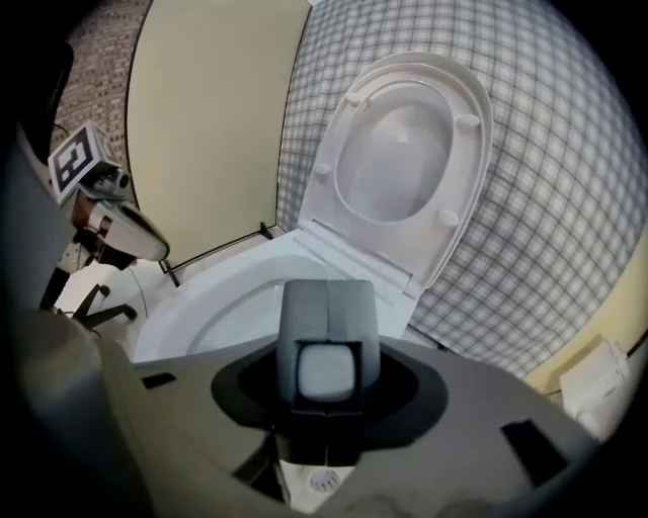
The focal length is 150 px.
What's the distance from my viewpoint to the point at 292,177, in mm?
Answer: 902 mm
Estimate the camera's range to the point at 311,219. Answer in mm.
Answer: 430 mm
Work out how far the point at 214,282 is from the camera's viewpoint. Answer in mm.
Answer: 250 mm
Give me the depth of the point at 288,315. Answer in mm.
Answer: 70 mm
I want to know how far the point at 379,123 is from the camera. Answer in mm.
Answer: 288 mm
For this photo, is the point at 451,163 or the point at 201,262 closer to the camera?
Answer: The point at 451,163
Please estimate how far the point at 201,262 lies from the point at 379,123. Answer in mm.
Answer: 1083 mm
